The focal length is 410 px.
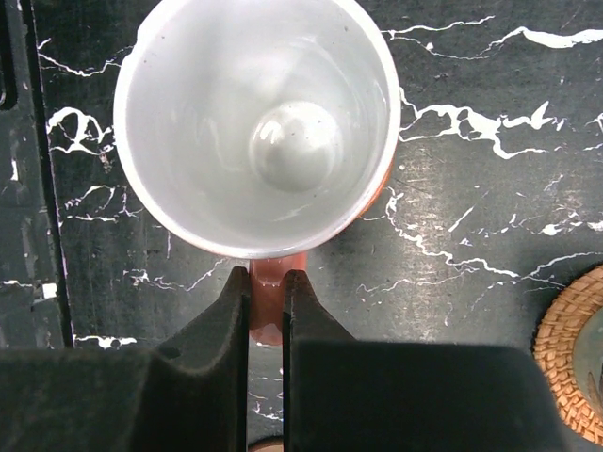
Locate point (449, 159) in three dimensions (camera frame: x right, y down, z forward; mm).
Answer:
(77, -34, 213)

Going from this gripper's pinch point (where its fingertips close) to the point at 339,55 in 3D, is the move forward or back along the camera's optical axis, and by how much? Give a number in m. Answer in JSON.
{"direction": "back", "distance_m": 0.021}

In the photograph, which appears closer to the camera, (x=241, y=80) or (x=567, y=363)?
(x=241, y=80)

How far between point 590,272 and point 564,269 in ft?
0.036

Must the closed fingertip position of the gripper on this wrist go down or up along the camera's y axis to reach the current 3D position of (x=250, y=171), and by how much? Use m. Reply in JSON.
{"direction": "up", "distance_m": 0.041}

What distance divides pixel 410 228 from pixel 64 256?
21.2cm

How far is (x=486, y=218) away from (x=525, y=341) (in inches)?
2.76

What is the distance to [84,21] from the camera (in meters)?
0.230

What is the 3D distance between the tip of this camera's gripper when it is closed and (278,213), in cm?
2.4

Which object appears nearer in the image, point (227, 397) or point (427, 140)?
point (227, 397)

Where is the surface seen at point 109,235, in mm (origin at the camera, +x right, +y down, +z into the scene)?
(-117, 6, 247)

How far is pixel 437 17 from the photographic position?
204 millimetres

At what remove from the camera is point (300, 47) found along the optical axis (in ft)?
0.436

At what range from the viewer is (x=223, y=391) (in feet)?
0.232

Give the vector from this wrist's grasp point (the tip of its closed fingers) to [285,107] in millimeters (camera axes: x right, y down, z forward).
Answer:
(5, -65, 10)

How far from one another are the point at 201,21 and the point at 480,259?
176 millimetres

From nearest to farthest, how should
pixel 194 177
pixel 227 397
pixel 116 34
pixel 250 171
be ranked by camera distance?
pixel 227 397
pixel 194 177
pixel 250 171
pixel 116 34

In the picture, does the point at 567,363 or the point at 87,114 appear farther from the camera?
the point at 87,114

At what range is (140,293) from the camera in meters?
0.249

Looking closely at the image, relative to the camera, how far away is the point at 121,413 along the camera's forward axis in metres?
0.036

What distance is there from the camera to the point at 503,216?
0.213 meters

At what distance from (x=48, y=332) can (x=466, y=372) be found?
0.981 feet

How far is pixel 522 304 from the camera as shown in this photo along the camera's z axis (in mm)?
217

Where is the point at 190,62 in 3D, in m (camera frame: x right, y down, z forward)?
(-0.035, -0.051, 0.128)

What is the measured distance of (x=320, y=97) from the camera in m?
0.152

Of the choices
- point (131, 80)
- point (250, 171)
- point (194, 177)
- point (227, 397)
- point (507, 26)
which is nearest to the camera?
point (227, 397)
